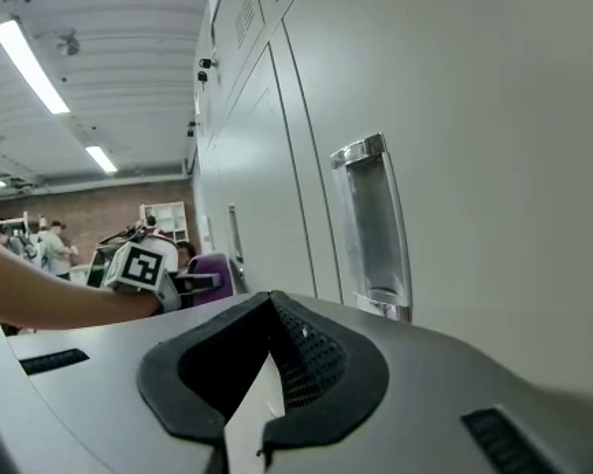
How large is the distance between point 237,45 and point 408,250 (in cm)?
34.0

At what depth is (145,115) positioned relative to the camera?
80.09 inches

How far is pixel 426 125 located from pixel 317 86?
8.6 centimetres

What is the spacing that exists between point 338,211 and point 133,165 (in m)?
4.75

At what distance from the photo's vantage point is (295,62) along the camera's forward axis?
5.24 inches

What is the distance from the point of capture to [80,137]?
1.77m

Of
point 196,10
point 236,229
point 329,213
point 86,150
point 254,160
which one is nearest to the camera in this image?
point 329,213

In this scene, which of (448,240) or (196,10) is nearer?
(448,240)

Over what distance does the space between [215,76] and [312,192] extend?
390 mm

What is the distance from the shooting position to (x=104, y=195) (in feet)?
10.22

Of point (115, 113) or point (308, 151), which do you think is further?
point (115, 113)

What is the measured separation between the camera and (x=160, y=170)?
3.52 metres

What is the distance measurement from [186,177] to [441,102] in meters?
4.59

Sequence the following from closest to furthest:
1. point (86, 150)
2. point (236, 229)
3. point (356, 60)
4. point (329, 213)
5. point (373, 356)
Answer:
1. point (373, 356)
2. point (356, 60)
3. point (329, 213)
4. point (236, 229)
5. point (86, 150)

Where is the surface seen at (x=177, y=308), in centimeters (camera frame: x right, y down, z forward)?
(-18.0, 11.9, 29.2)

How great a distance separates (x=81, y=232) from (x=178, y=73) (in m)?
3.88

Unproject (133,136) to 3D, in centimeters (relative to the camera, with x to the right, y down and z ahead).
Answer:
(-258.2, -150.6, 241.2)

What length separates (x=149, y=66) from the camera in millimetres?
1281

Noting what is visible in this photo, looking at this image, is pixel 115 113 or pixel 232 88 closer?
pixel 232 88

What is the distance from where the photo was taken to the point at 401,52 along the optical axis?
0.07 m

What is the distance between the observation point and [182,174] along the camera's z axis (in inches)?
148.25

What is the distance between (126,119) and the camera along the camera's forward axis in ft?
6.42

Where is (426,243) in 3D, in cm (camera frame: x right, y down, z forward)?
(6.2, 0.5, 9.4)
